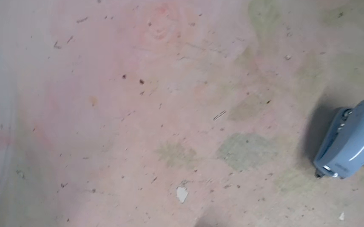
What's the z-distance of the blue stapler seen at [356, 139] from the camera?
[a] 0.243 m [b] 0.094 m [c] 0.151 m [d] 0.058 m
[a]
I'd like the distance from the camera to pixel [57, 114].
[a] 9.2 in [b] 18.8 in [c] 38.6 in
[a]
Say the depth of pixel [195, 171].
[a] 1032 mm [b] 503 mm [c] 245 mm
[c]
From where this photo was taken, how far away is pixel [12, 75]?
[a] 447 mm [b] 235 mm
[b]
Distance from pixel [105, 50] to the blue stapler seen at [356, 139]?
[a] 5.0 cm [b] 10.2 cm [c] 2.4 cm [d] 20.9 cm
[d]
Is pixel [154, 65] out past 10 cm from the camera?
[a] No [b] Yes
[b]
